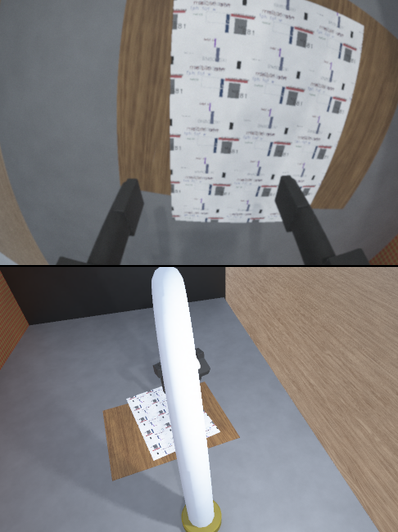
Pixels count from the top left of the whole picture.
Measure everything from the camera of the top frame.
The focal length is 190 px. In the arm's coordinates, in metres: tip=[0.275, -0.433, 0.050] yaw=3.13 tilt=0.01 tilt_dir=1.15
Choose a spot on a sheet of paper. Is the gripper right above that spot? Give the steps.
Sheet of paper: pixel (253, 97)
Spot straight below the gripper: (207, 141)
Offset right in the picture ≈ 0.047 m
Offset up in the picture ≈ 0.048 m
Picture right, in the arm's axes = (cos(yaw), sin(yaw)) = (cos(3.13), sin(3.13)) = (-1.000, 0.012)
Picture up, in the arm's axes = (-sin(yaw), cos(yaw)) = (-0.012, -1.000)
Move = offset right · picture right + offset up · picture up = 0.047 · (-1.000, 0.012) + 0.048 · (-0.012, -1.000) = (-0.048, -0.047) m
Target = tip + move = (0.275, -0.433) + (-0.048, -0.047) = (0.227, -0.480) m
Length of the move = √((-0.048)² + (-0.047)²) = 0.067 m
Lined up (within 0.02 m)? 0.067 ≥ 0.02, so no
